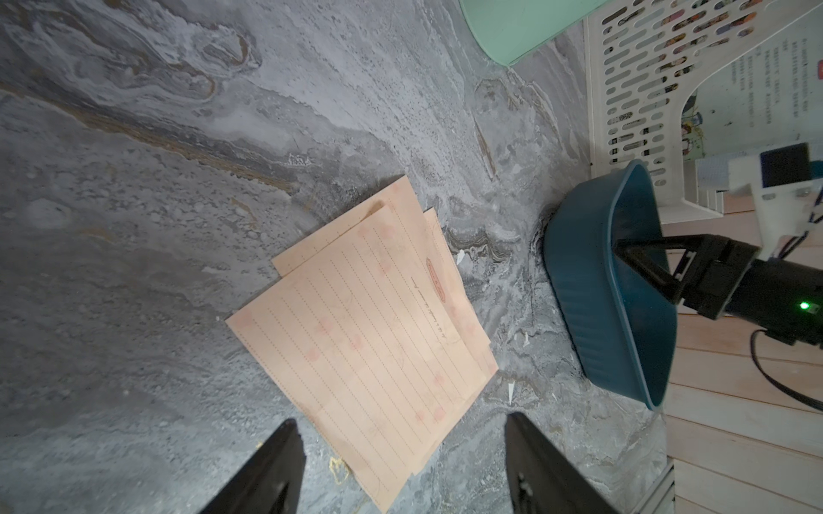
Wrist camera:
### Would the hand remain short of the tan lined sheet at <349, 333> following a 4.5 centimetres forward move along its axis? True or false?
true

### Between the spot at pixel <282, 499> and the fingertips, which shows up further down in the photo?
the spot at pixel <282, 499>

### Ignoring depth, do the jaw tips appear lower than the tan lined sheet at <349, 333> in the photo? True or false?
true

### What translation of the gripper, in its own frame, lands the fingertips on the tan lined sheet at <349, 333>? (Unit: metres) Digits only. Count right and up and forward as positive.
-0.032, -0.023, 0.072

